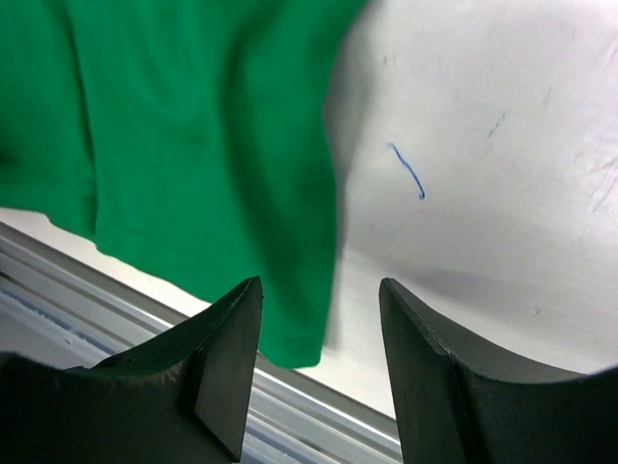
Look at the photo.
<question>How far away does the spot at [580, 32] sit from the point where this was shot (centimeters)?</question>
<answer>10.8</answer>
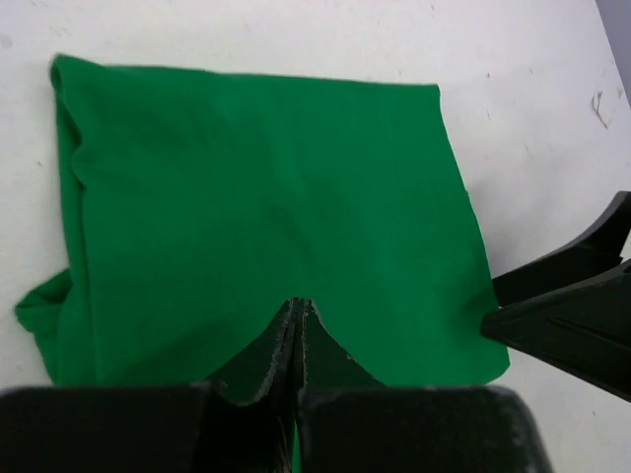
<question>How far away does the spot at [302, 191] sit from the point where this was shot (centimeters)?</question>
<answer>22.9</answer>
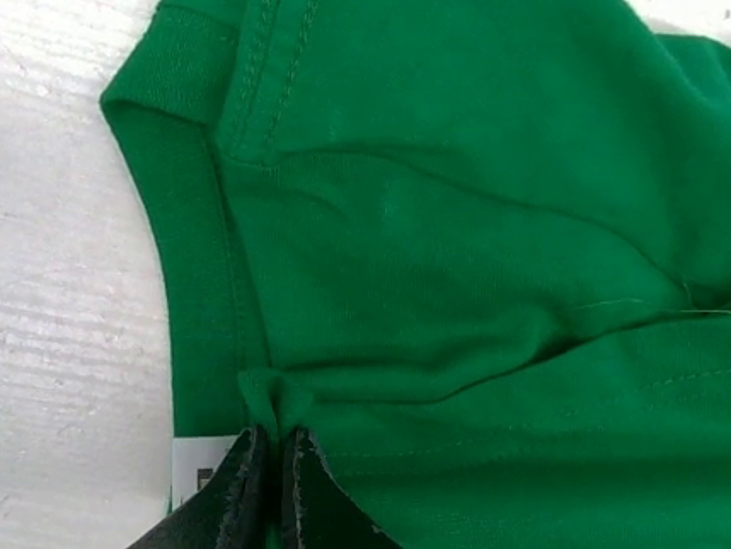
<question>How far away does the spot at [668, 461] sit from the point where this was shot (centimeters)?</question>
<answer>17.5</answer>
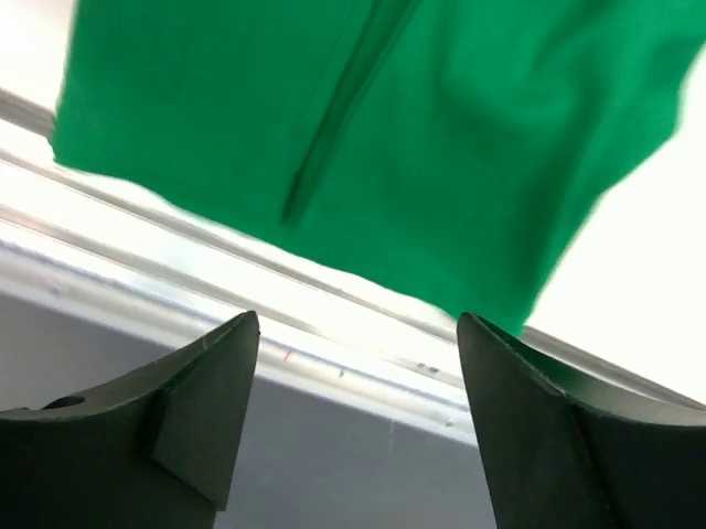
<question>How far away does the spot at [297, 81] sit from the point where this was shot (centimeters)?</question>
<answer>17.6</answer>
